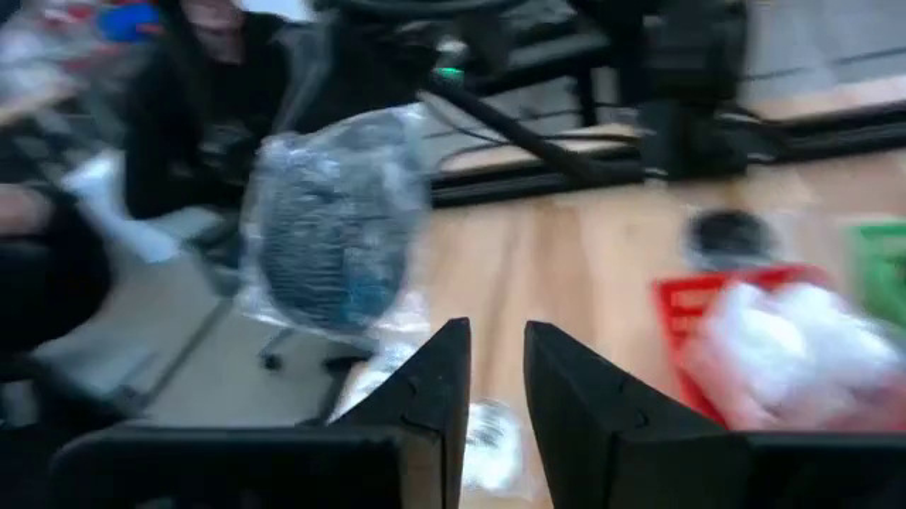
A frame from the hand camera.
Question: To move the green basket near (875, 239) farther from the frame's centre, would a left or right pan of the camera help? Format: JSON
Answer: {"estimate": "left"}

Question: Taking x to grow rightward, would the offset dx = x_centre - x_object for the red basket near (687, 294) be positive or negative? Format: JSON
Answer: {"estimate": "negative"}

